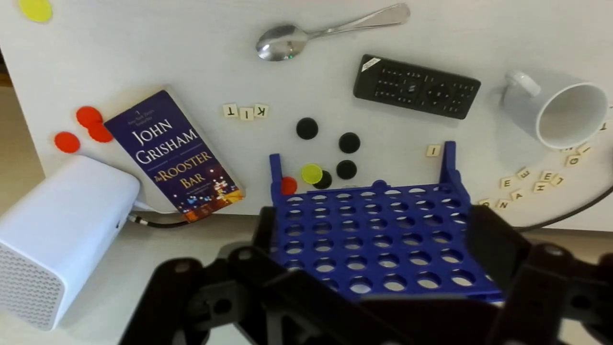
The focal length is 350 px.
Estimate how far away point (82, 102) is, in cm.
48.5
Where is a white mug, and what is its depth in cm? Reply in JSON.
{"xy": [571, 99], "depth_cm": 45.2}
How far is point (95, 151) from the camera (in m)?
0.523
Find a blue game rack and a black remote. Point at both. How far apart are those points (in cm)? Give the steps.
Blue game rack: at (373, 237), depth ≈ 41.9 cm
Black remote: at (394, 83), depth ≈ 45.2 cm
Difference in the image plane ≈ 19.6 cm
Depth difference = 45.2 - 41.9 = 3.3 cm
Straight-line distance = sqrt(difference in the image plane^2 + depth difference^2) = sqrt(19.6^2 + 3.3^2) = 19.9 cm
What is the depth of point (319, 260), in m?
0.399
